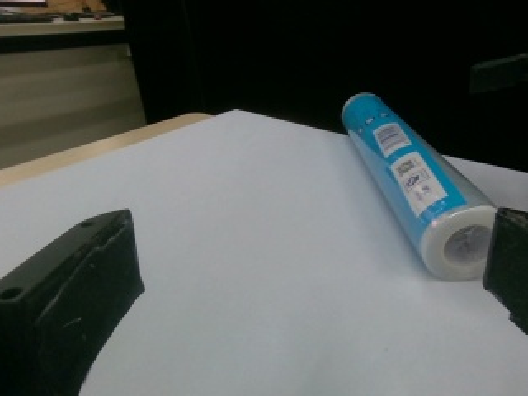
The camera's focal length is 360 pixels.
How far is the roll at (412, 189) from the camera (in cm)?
26.1
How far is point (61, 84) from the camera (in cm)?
135.5
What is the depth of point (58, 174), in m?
0.369
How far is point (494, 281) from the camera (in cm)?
8.7
